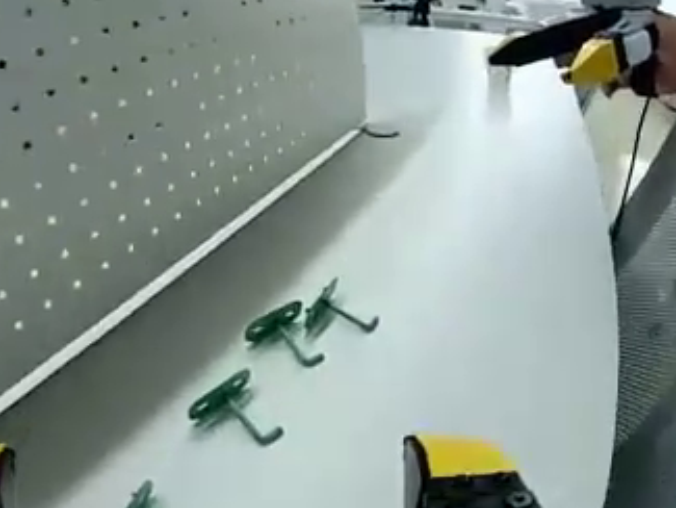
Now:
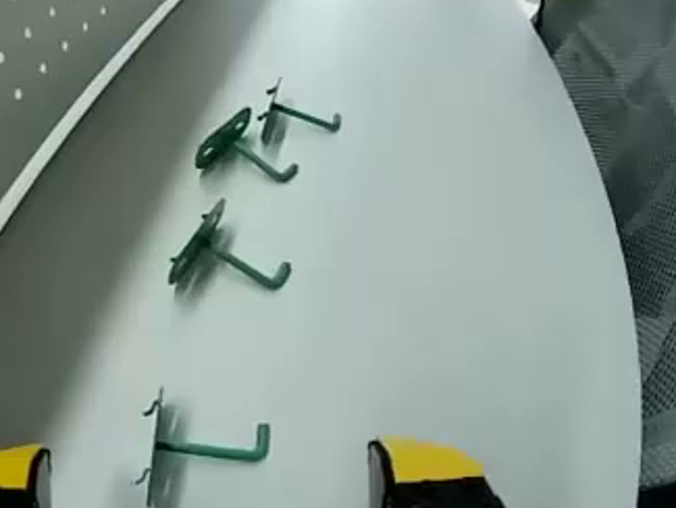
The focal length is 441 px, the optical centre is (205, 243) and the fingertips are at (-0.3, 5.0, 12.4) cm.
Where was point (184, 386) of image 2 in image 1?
[169, 490]
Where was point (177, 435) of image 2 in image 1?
out of view
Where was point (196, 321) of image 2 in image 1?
[198, 453]
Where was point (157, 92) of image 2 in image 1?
[229, 281]
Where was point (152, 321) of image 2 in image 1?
[164, 444]
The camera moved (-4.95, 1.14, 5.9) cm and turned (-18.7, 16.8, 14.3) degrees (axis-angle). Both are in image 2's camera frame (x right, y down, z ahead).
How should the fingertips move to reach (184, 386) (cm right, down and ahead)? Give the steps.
Match in image 1: (169, 490)
Lens distortion: too large to triangulate
Estimated depth ≈ 16.9 cm
Right of the camera ≈ -0.9 cm
Down from the camera ≈ 5.7 cm
Offset = (right, down, depth) − fingertips = (-0.9, 5.7, 16.9) − (-0.3, 5.0, 12.4) = (-0.6, 0.7, 4.5) cm
If I closed now, would that point be between the fingertips? no
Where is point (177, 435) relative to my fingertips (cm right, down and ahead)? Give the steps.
Match in image 1: out of view, so can't triangulate
Estimated depth ≈ 15.7 cm
Right of the camera ≈ -1.1 cm
Down from the camera ≈ 7.4 cm
Offset = (right, down, depth) − fingertips = (-1.1, 7.4, 15.7) − (-0.3, 5.0, 12.4) = (-0.8, 2.4, 3.3) cm
If I closed now, would that point be between the fingertips? no
